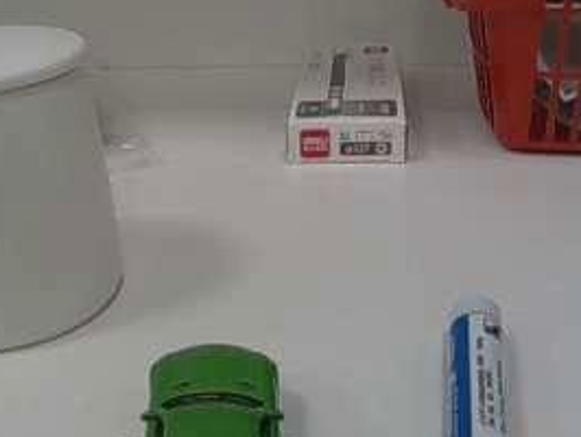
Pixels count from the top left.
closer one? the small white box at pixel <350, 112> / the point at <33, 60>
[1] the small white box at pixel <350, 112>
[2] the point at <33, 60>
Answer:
[2] the point at <33, 60>
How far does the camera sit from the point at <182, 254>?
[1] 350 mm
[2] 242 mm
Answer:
[1] 350 mm
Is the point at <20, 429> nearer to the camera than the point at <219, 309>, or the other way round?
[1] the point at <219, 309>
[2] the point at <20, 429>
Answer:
[2] the point at <20, 429>
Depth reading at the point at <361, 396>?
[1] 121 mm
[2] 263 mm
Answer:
[2] 263 mm
